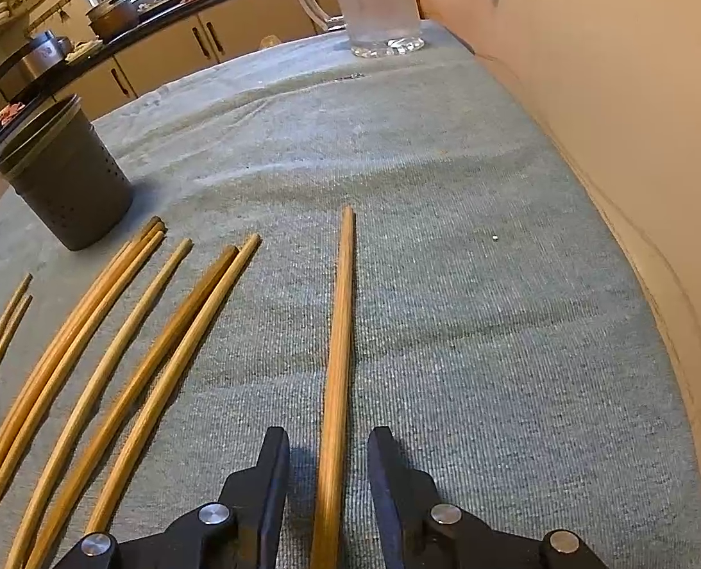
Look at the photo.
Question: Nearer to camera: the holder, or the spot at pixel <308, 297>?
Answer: The spot at pixel <308, 297>

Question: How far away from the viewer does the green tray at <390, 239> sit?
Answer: Not in the image

